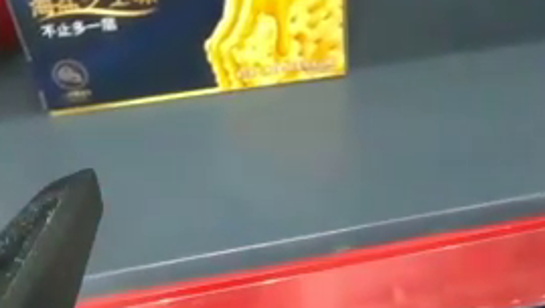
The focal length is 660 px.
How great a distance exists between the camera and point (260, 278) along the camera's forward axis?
261 mm

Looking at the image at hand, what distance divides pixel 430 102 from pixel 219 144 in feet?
0.363

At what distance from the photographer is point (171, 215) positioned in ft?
0.949

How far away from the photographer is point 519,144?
314 mm

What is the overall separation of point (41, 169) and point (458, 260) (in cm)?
19.7

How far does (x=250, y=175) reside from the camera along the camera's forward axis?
12.11 inches

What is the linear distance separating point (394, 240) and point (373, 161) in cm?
4.7

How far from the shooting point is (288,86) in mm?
365

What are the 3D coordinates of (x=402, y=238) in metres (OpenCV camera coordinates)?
(0.055, 0.036, 0.278)

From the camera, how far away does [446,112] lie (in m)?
0.338

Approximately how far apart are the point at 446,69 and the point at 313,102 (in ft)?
0.259

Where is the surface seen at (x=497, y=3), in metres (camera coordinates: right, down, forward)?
(0.143, -0.094, 0.427)

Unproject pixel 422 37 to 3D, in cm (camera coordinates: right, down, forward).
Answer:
(8.9, -6.8, 39.9)

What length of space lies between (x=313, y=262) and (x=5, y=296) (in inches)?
7.17

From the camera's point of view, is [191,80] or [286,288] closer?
[286,288]

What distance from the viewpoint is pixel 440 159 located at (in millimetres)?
309

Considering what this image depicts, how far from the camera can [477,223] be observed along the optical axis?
0.282 m

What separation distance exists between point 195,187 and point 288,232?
0.052 metres

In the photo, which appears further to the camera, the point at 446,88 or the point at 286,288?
the point at 446,88

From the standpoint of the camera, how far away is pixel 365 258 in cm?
26.5
